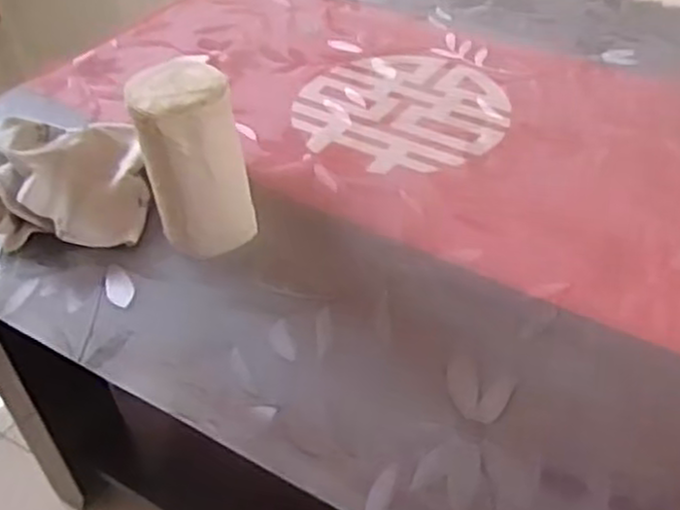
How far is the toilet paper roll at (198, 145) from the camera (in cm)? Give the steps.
Opposite edges: (166, 61), (223, 254)
Real size ~ 14.2 cm
Apparent size = sqrt((223 - 166)**2 + (254 - 61)**2) = 201 px
Focal length ~ 770 px
Depth = focal length * real size / apparent size = 770 * 14.2 / 201 = 54.4 cm
